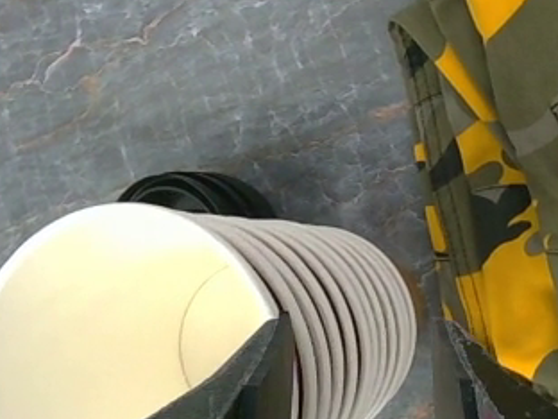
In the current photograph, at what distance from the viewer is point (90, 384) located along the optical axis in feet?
0.668

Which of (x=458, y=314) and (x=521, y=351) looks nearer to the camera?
(x=521, y=351)

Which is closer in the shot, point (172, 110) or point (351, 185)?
point (351, 185)

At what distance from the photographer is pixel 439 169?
37.0 centimetres

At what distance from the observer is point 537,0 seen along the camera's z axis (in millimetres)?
317

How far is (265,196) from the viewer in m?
0.414

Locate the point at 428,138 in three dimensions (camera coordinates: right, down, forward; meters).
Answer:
(0.081, -0.038, 0.376)

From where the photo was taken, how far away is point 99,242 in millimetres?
187

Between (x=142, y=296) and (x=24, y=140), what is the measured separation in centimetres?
29.9

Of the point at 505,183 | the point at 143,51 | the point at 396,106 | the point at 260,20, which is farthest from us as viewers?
the point at 143,51

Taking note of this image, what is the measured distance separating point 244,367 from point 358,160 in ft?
0.953

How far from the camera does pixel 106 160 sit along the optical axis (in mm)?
456

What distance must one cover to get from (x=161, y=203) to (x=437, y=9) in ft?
0.575

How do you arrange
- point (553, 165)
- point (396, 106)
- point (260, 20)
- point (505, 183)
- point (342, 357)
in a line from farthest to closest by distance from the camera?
point (260, 20) → point (396, 106) → point (505, 183) → point (553, 165) → point (342, 357)

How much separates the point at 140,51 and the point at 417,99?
178 mm

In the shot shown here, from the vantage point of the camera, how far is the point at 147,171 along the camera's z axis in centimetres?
44.5

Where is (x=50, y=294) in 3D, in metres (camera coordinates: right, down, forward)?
(-0.058, 0.022, 0.189)

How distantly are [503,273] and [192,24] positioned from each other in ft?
0.777

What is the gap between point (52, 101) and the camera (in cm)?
47.2

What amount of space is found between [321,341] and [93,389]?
0.072 metres

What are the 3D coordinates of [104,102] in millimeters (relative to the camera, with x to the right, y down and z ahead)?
(-107, -66, 458)

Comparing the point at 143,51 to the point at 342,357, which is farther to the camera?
the point at 143,51

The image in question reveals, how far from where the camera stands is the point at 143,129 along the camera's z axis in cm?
44.7
